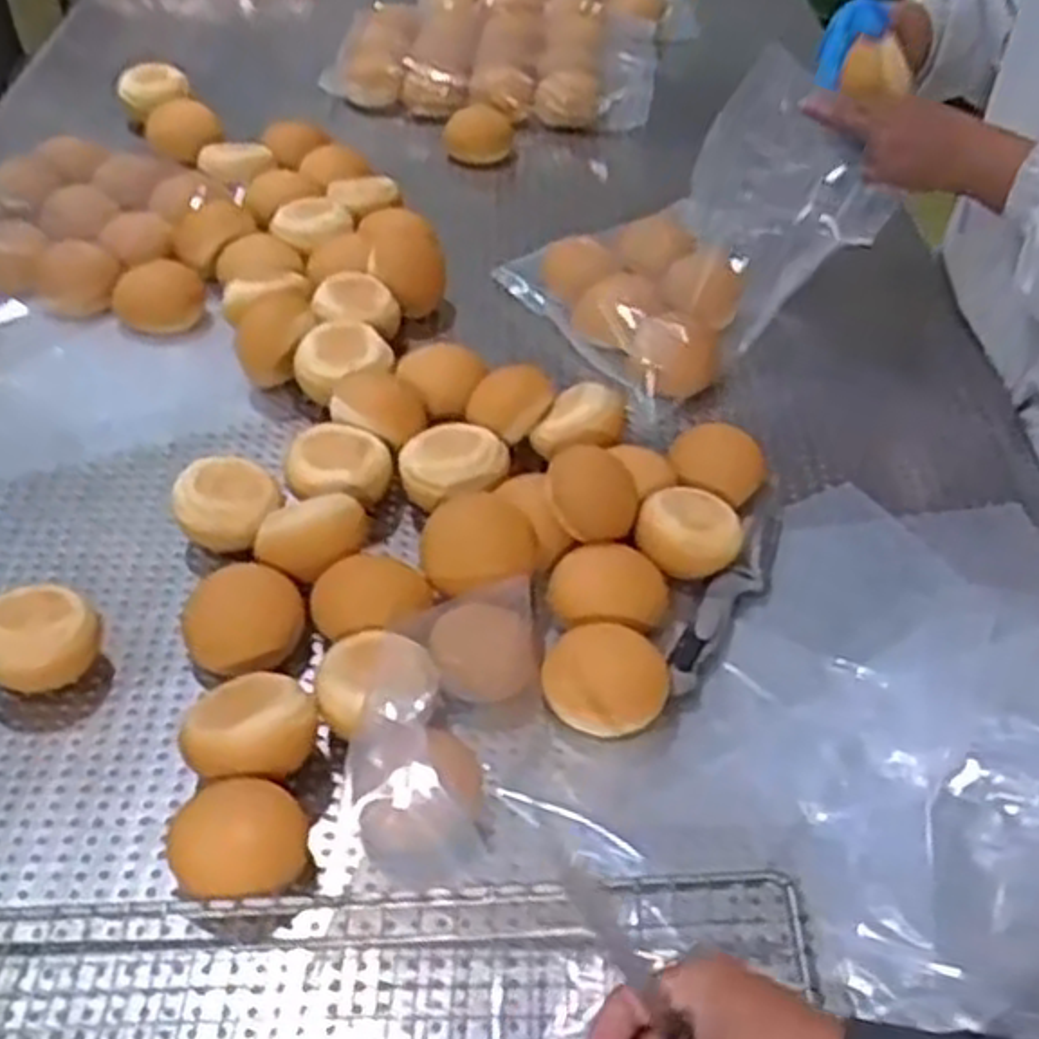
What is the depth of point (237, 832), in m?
0.65
